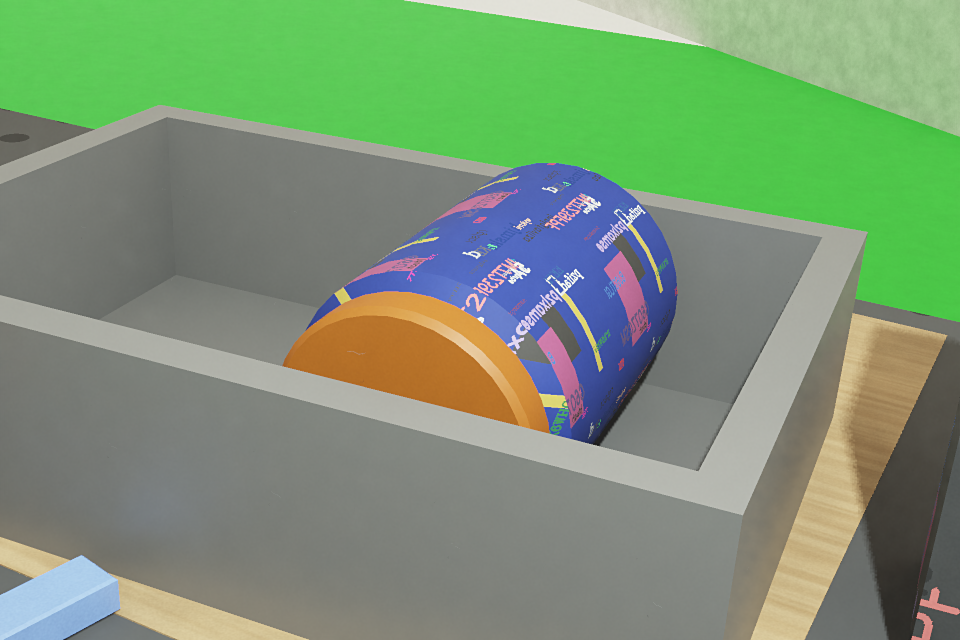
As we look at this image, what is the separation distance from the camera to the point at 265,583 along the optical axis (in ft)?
1.160

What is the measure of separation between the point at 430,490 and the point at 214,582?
82 millimetres

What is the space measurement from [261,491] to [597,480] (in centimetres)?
9.6

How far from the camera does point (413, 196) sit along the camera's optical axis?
0.506 metres

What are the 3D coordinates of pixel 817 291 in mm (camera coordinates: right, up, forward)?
(106, 9, 403)

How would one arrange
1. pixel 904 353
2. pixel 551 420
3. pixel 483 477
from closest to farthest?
pixel 483 477
pixel 551 420
pixel 904 353

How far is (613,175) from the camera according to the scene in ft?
11.504

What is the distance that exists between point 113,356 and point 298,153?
19.4 centimetres

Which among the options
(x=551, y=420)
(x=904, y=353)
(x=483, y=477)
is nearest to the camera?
(x=483, y=477)

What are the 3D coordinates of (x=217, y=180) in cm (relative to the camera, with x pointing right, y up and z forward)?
(-11.1, 5.9, 54.1)

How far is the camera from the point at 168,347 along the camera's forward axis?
347 mm

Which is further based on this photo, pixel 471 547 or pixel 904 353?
pixel 904 353

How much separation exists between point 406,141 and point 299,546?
11.172 feet

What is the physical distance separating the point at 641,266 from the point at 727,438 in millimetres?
118

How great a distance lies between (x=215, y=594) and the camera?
0.363 meters

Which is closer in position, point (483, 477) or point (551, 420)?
point (483, 477)

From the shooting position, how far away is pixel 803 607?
37.9 centimetres

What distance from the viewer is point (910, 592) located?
389 millimetres

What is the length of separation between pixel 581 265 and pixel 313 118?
355.4 centimetres

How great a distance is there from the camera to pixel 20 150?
72.6 centimetres

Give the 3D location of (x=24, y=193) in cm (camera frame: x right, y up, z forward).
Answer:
(-16.6, 4.6, 46.9)

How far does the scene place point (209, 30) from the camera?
483.6 centimetres
